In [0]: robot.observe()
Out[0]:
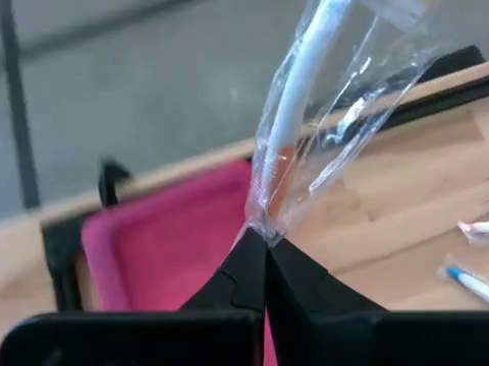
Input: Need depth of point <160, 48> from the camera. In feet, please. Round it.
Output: 5
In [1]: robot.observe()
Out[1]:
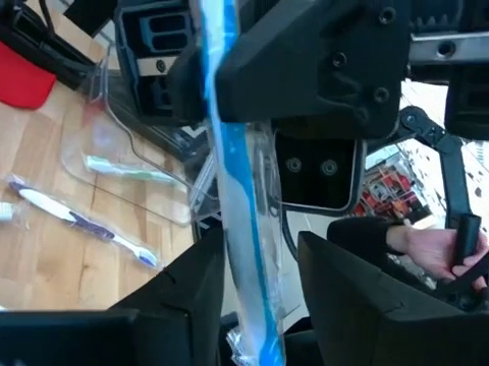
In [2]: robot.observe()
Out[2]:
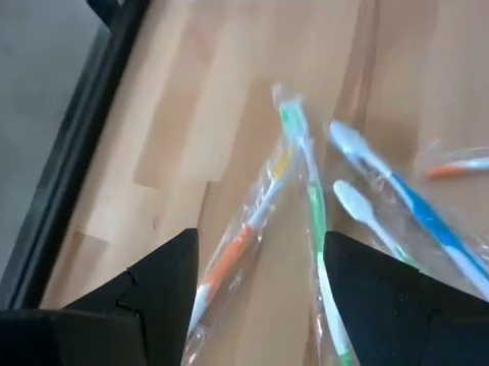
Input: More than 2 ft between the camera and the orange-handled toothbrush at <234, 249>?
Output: no
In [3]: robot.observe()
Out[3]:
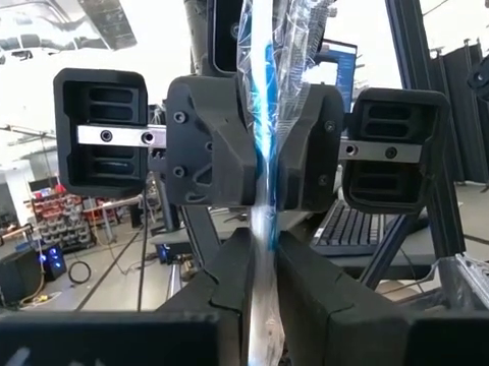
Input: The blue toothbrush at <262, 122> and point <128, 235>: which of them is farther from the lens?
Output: point <128, 235>
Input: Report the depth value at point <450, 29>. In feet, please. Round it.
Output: 14
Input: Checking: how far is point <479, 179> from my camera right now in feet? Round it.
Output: 13
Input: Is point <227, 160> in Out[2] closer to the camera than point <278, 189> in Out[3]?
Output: no
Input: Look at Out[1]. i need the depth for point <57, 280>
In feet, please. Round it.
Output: 1
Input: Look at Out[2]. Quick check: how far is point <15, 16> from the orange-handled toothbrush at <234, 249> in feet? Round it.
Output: 8
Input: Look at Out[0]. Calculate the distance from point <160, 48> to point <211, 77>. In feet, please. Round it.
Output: 1
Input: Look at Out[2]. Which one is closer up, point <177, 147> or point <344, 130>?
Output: point <344, 130>
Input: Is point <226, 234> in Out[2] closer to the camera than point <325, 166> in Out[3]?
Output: no
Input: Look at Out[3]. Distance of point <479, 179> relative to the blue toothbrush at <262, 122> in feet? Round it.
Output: 15
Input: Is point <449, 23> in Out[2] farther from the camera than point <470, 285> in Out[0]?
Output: no
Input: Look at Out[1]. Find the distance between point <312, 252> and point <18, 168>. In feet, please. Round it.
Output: 1
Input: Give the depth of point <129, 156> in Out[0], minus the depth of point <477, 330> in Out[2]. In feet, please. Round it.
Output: 4
